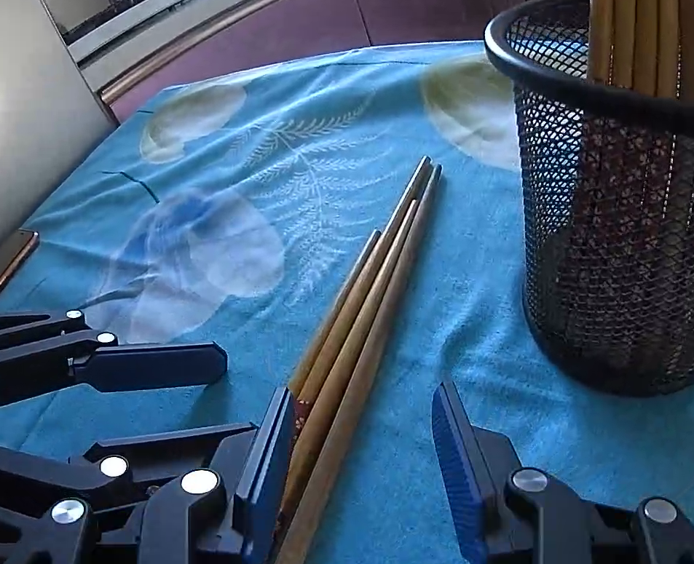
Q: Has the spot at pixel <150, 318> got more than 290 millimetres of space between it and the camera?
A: no
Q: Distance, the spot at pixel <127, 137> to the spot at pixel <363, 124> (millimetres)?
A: around 308 millimetres
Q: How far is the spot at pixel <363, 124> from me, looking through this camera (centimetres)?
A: around 28.1 centimetres
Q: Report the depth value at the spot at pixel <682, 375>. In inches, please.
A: around 4.3 inches
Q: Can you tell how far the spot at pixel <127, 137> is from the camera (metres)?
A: around 0.441 metres
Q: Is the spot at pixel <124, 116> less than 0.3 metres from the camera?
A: no
